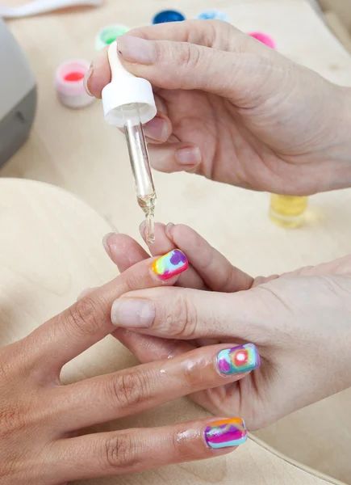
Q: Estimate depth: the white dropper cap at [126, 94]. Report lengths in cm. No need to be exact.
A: 30 centimetres.
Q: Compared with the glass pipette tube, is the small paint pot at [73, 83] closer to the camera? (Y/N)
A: N.
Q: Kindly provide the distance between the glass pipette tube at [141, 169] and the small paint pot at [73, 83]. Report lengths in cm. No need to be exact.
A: 14 centimetres.
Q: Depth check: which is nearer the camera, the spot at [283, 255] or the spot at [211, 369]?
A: The spot at [211, 369].
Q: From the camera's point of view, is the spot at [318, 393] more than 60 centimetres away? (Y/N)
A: N.
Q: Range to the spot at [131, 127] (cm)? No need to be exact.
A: 32 centimetres.
